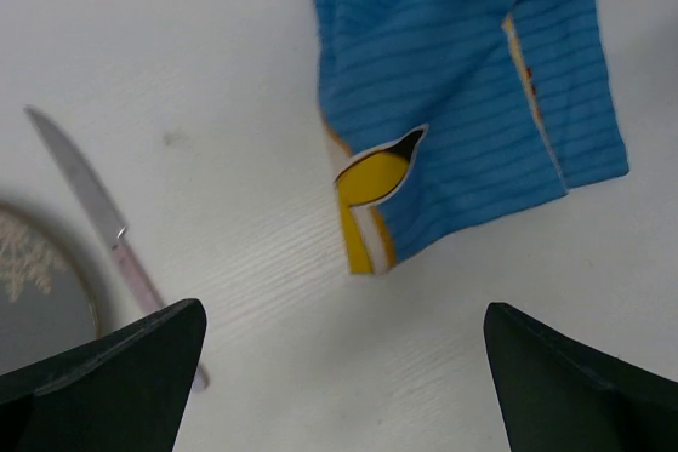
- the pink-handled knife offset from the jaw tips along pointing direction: 16.6 cm
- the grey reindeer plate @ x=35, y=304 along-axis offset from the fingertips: 9.8 cm
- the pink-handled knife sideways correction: 18.9 cm left
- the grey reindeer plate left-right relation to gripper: left
